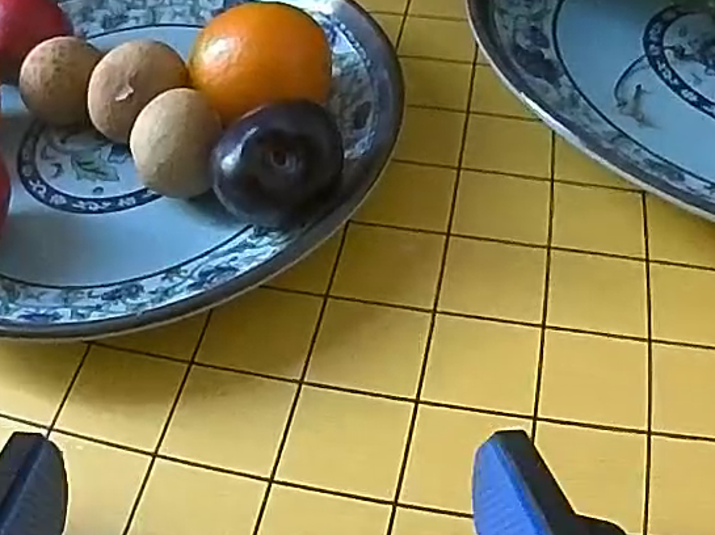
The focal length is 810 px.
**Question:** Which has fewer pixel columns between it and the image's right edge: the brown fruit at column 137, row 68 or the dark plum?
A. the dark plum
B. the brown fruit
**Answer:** A. the dark plum

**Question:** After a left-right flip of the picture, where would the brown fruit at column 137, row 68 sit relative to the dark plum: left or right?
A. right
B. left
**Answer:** A. right

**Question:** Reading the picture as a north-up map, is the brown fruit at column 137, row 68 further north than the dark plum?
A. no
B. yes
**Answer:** B. yes

